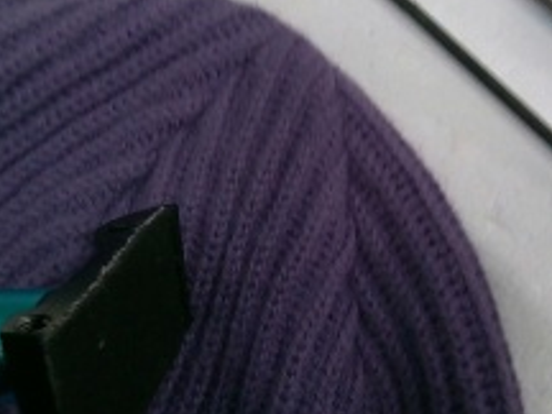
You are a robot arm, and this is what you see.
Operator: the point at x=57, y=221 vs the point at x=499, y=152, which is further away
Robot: the point at x=499, y=152
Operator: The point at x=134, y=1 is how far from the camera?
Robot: 4.0 inches
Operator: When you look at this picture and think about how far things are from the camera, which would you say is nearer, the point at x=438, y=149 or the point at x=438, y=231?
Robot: the point at x=438, y=231
